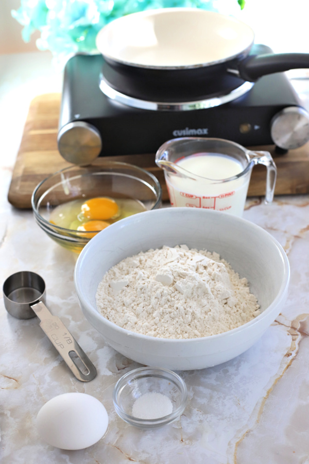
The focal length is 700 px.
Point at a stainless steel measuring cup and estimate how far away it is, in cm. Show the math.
Pixel: (55, 330)
Edges: (10, 276), (91, 379)
Span in the image = sqrt((91 - 10)^2 + (379 - 276)^2) = 131 px
Real span ≈ 12.1 cm
Depth = focal length * real span / span in the image = 700 * 12.1 / 131 = 64.7 cm
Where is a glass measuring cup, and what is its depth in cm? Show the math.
Pixel: (212, 173)
Edges: (156, 164), (275, 181)
Span in the image = sqrt((275 - 156)^2 + (181 - 164)^2) = 120 px
Real span ≈ 12.4 cm
Depth = focal length * real span / span in the image = 700 * 12.4 / 120 = 72.3 cm
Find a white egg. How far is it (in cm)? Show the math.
Pixel: (72, 421)
Edges: (36, 424), (107, 417)
Span in the image = sqrt((107 - 36)^2 + (424 - 417)^2) = 71 px
Real span ≈ 5.5 cm
Depth = focal length * real span / span in the image = 700 * 5.5 / 71 = 54.2 cm
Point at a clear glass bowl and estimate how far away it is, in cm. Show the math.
Pixel: (92, 187)
Edges: (33, 212), (154, 176)
Span in the image = sqrt((154 - 33)^2 + (212 - 176)^2) = 126 px
Real span ≈ 14.2 cm
Depth = focal length * real span / span in the image = 700 * 14.2 / 126 = 78.9 cm
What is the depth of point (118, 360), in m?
0.612
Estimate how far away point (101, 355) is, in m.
0.618
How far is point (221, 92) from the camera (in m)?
0.791
